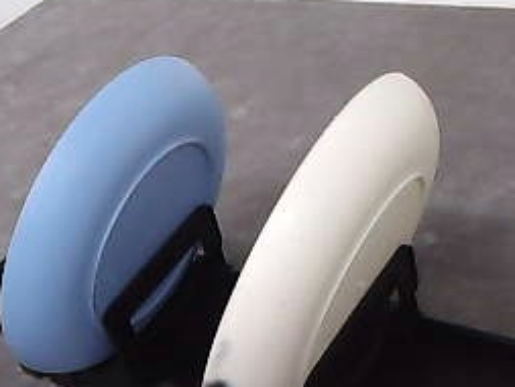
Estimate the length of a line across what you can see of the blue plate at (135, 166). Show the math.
Physical size ≈ 18.3 cm
Opposite edges: (12, 350), (201, 76)
Size in pixels = √((201 - 12)² + (350 - 76)²) = 333 px
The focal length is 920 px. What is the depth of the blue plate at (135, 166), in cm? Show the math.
Distance from the camera = focal length × physical size / size in pixels = 920 × 18.3 / 333 = 50.6 cm
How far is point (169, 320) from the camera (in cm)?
57.3
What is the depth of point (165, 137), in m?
0.49
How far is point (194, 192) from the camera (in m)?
0.55
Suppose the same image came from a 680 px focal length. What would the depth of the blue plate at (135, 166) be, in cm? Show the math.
Distance from the camera = focal length × physical size / size in pixels = 680 × 18.3 / 333 = 37.4 cm
